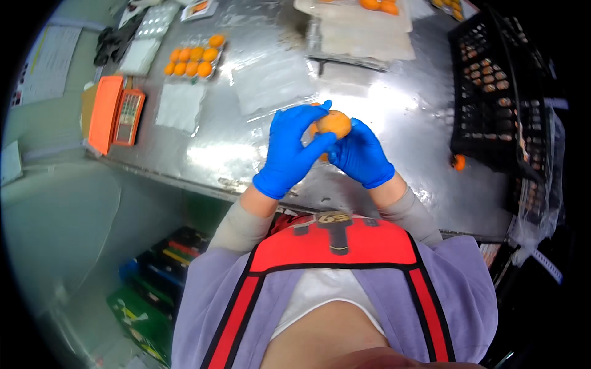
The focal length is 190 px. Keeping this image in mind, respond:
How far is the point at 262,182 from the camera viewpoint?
273 millimetres

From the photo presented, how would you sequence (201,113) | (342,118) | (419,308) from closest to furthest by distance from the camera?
(419,308) < (342,118) < (201,113)

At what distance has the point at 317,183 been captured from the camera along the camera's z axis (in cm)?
51.4

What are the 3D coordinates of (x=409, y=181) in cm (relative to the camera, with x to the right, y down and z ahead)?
(35.0, 0.0, 46.5)

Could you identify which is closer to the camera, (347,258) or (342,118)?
(347,258)

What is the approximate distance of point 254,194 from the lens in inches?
11.21

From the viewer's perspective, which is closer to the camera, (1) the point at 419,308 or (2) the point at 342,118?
(1) the point at 419,308

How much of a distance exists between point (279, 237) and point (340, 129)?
184 millimetres

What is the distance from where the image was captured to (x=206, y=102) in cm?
48.8

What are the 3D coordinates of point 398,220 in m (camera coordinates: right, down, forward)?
(0.214, 0.076, 0.317)

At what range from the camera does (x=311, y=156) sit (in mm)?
268

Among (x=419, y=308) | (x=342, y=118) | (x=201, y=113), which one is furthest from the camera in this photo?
(x=201, y=113)

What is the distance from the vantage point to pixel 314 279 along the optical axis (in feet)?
0.652

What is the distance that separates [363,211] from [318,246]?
340 mm

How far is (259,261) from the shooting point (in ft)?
0.751

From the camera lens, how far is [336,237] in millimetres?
243

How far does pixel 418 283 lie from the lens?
158mm

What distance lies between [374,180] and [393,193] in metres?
0.044

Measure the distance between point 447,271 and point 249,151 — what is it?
0.512 m

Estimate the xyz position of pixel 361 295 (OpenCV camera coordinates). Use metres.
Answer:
(0.081, 0.124, 0.169)

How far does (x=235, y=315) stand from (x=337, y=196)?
1.356 ft

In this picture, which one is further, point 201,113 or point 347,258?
point 201,113

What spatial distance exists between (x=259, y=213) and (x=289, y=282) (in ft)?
0.414
